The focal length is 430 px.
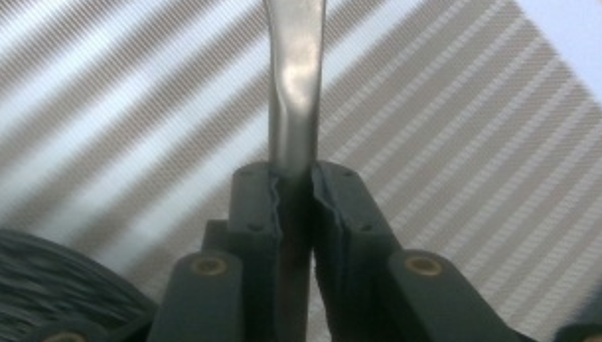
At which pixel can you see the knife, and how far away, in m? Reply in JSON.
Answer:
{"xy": [297, 48], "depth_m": 0.078}

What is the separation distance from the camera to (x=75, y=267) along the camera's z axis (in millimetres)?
128

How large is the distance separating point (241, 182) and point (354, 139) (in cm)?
10.5

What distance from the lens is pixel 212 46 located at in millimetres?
168

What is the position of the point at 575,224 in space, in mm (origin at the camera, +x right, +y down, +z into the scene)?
(128, 25, 216)

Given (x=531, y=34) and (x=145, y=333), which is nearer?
(x=145, y=333)

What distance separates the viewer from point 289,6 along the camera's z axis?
0.248ft

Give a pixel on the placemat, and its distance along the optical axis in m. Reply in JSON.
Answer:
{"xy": [449, 127], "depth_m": 0.198}

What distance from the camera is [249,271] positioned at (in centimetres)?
7.1

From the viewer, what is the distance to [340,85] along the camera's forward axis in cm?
18.3

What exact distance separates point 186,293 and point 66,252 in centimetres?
9.6

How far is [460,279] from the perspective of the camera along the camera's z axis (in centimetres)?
6.8

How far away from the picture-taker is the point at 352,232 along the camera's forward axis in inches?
2.88

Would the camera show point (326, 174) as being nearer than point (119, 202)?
Yes

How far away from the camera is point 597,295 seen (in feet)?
0.72

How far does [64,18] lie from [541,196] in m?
0.22

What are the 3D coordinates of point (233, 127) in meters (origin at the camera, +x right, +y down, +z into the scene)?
(-0.027, -0.017, 0.170)

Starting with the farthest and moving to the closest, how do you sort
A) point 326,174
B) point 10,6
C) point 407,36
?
point 407,36 > point 10,6 > point 326,174

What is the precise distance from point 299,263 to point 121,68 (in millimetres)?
112
